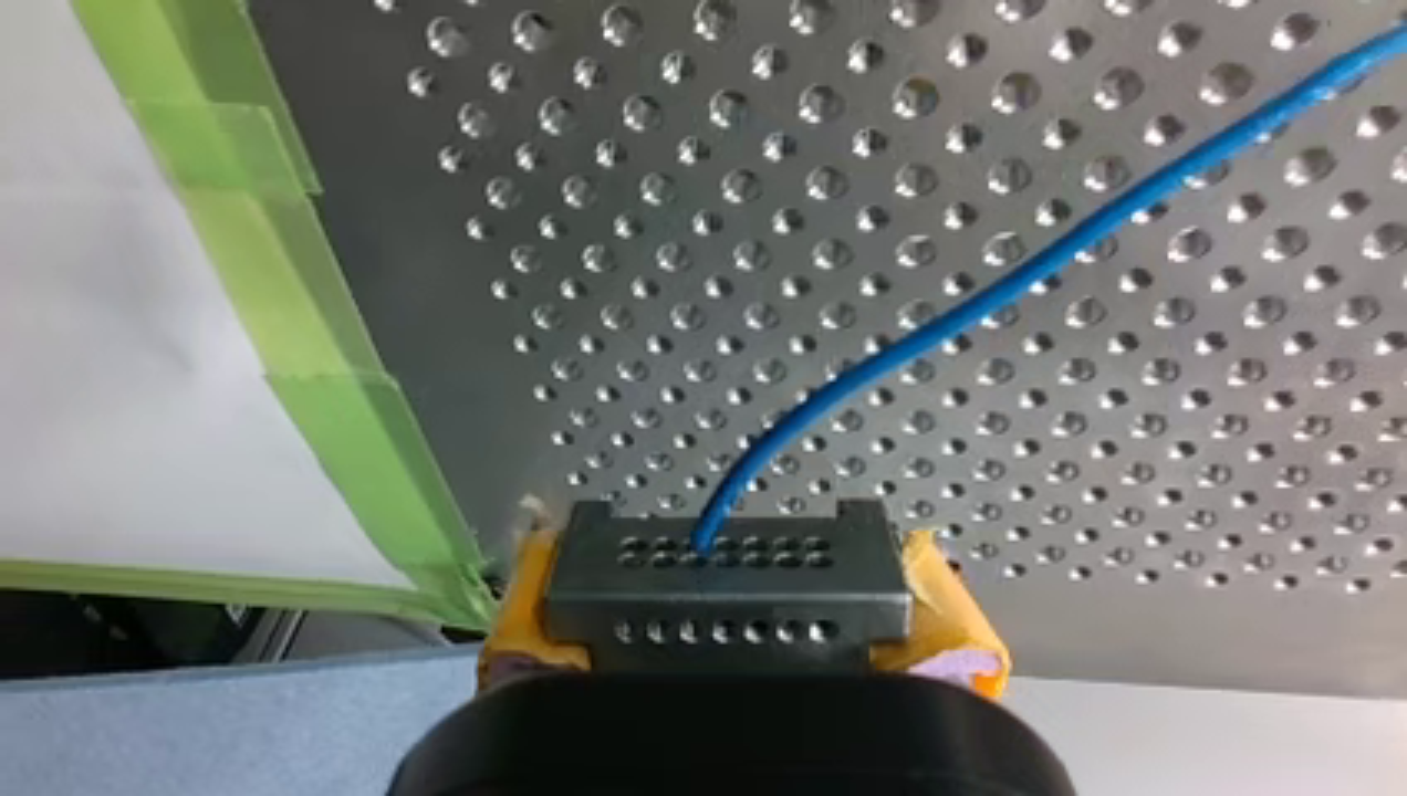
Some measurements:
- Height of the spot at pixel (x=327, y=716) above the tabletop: 1.2 inches.
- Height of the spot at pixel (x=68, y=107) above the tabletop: 0.0 inches.
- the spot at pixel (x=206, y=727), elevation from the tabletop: 1.7 inches.
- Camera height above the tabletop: 7.9 inches.
